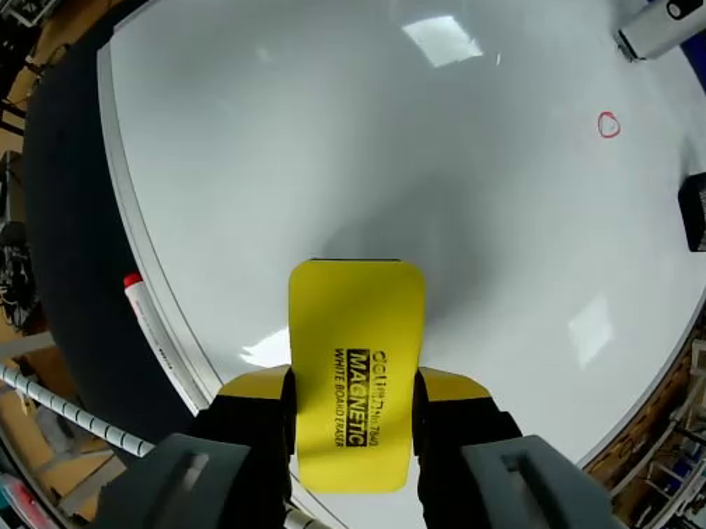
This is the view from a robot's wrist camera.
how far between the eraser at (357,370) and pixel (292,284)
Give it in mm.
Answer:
My estimate is 36 mm.
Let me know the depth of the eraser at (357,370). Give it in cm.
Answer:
Roughly 9.5 cm from the viewpoint.
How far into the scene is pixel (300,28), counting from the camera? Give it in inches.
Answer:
That's 5.9 in.
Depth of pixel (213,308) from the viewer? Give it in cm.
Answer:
Approximately 15.3 cm.
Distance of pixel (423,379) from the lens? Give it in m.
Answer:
Around 0.094 m.
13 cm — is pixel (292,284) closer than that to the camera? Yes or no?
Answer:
Yes.
